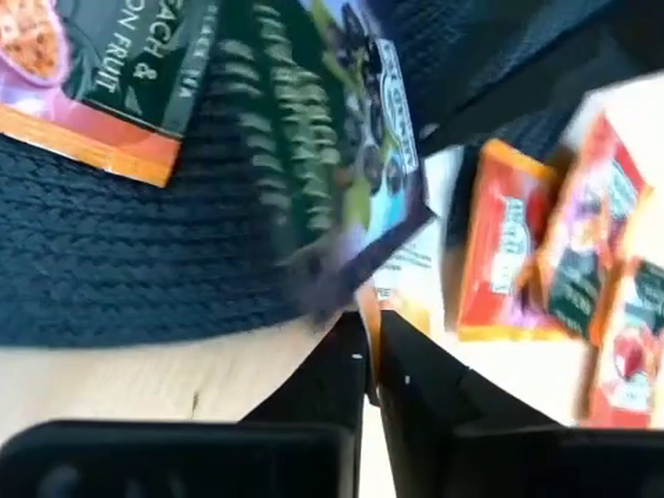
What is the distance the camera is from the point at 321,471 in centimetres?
3.5

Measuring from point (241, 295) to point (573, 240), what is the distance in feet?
0.430

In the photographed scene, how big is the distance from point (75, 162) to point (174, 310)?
0.132 feet

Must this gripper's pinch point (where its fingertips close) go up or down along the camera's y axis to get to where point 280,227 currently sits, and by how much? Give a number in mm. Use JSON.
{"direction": "up", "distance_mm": 25}

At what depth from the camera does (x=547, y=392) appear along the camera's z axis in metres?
0.185

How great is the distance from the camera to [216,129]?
105mm

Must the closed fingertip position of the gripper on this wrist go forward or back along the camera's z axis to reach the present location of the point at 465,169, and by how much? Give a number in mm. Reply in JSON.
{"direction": "forward", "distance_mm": 43}

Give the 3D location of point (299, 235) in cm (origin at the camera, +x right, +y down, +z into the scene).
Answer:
(-0.8, -0.3, 11.0)

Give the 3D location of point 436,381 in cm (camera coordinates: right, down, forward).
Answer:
(1.6, 2.0, 7.0)

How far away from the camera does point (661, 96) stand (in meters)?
0.216

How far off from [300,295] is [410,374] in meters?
0.052

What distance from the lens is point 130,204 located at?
0.102m

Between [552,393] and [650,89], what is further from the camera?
[650,89]

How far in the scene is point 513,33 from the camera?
11.4 centimetres

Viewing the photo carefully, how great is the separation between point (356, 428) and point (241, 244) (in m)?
0.063

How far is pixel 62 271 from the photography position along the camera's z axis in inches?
3.75

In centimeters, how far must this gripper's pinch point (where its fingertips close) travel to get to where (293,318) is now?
2.2

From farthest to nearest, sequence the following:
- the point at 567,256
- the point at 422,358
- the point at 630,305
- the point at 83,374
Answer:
the point at 630,305 → the point at 567,256 → the point at 83,374 → the point at 422,358

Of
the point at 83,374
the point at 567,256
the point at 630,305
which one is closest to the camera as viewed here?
the point at 83,374

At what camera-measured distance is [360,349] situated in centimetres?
8.4

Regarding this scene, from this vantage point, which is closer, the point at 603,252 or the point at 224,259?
the point at 224,259

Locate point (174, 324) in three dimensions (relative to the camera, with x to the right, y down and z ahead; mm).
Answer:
(-39, 18, 108)

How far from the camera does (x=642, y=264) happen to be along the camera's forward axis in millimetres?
209

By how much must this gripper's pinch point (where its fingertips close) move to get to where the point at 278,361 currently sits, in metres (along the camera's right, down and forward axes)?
(-0.022, 0.011, 0.015)

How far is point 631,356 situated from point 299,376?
0.665 feet

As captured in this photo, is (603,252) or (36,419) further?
(603,252)

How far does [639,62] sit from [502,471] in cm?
10.5
